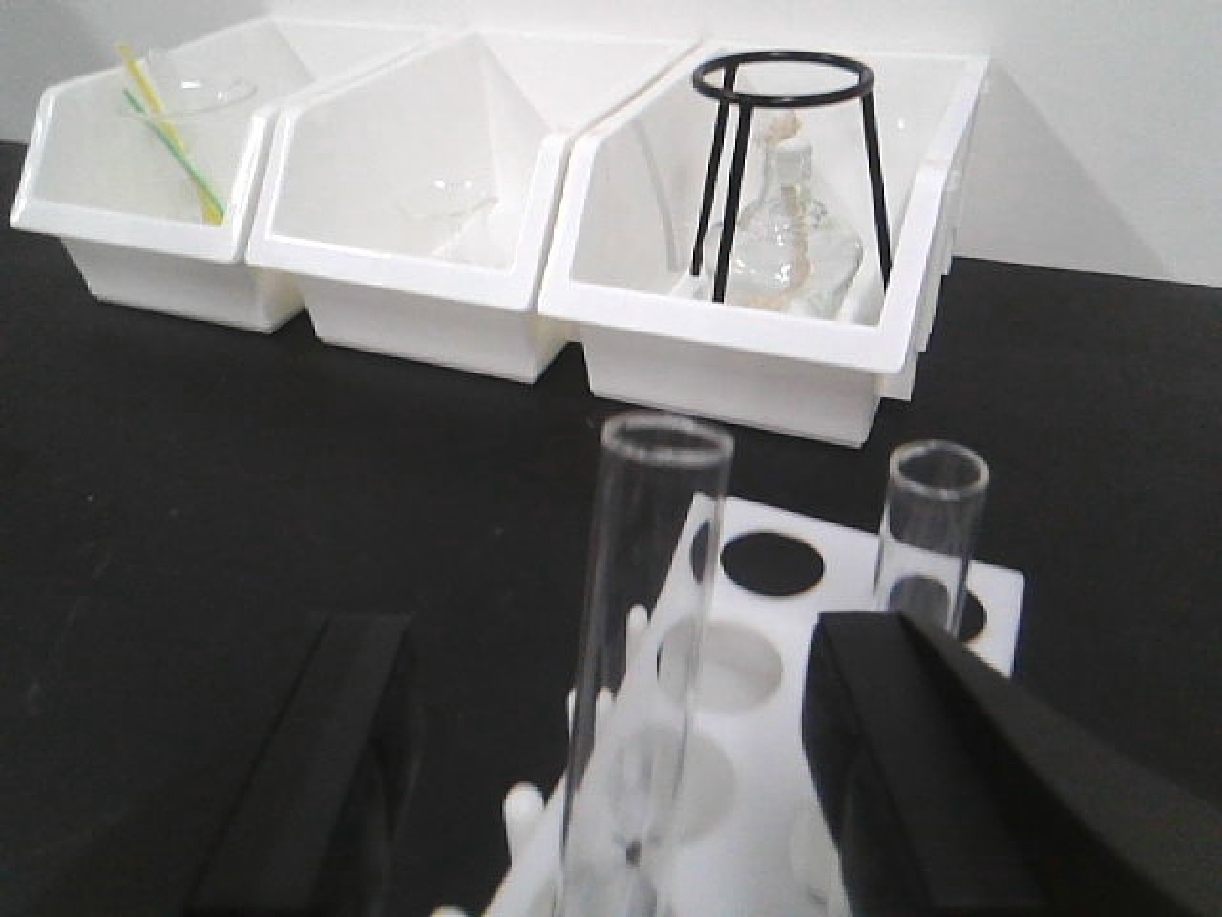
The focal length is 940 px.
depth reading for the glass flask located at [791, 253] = 0.46 meters
